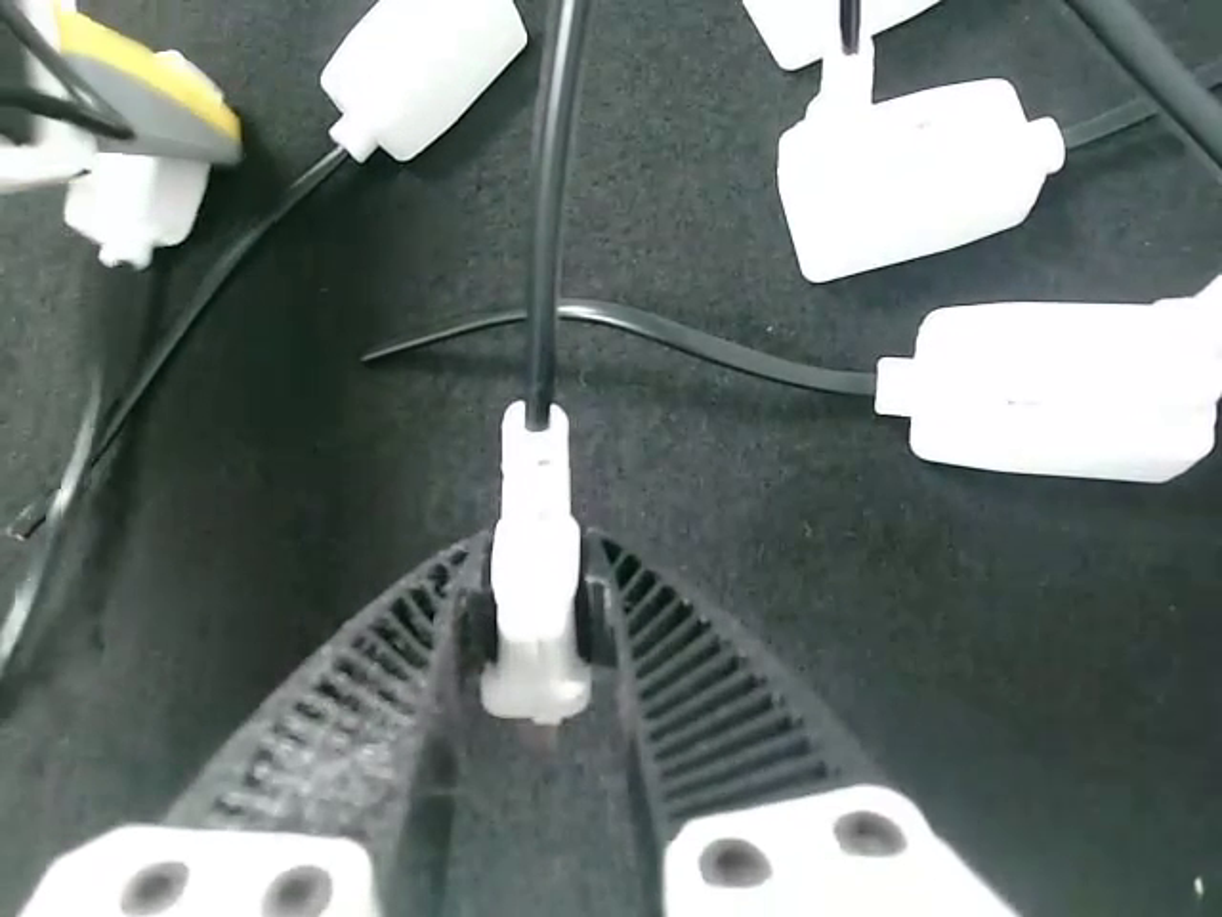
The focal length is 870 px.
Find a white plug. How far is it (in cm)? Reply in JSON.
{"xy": [537, 682], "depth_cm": 12.0}
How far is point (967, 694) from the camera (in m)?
0.163
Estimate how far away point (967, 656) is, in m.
0.164
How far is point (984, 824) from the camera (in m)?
0.156
